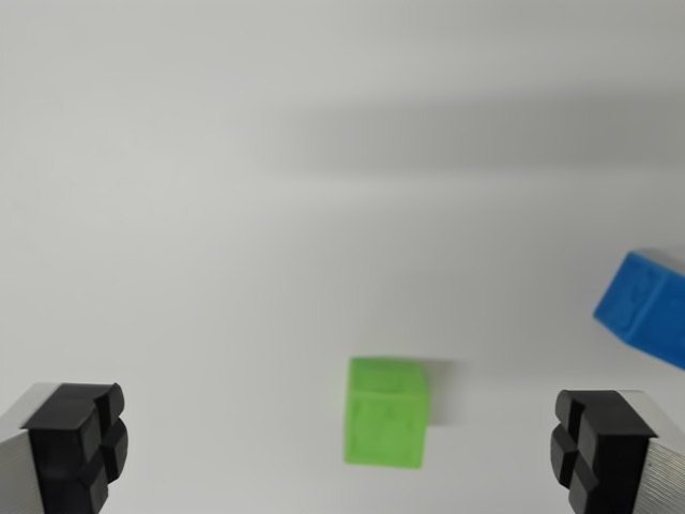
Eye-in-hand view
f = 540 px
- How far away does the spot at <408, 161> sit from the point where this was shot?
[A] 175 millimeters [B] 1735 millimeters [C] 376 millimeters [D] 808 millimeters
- [C] 376 millimeters
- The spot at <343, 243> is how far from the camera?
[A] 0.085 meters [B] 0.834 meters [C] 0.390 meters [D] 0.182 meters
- [C] 0.390 meters
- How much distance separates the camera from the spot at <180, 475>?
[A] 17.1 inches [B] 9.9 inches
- [A] 17.1 inches
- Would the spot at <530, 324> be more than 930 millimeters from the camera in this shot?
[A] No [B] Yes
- [A] No
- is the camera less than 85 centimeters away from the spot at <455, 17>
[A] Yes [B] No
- [A] Yes
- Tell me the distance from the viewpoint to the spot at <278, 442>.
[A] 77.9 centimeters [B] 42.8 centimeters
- [B] 42.8 centimeters
